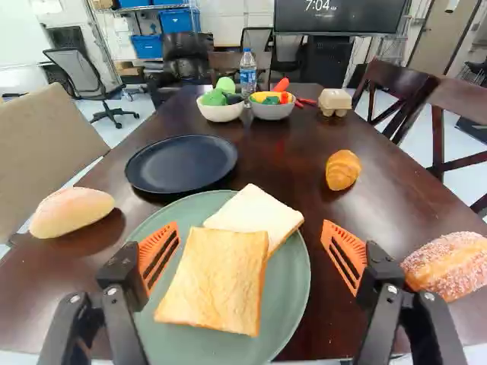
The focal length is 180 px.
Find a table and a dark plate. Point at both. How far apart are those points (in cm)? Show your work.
Table: pixel (396, 199), depth ≈ 34.3 cm
Dark plate: pixel (183, 163), depth ≈ 43.7 cm
Difference across the image ≈ 44.8 cm
Depth difference = 43.7 − 34.3 = 9.4 cm
Straight-line distance = √(difference across the image² + depth difference²) = √(44.8² + 9.4²) = 45.8 cm
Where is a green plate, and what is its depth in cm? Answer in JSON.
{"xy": [287, 304], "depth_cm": 20.1}
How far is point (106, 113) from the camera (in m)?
2.523
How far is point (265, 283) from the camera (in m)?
0.224
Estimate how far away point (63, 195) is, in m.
0.277
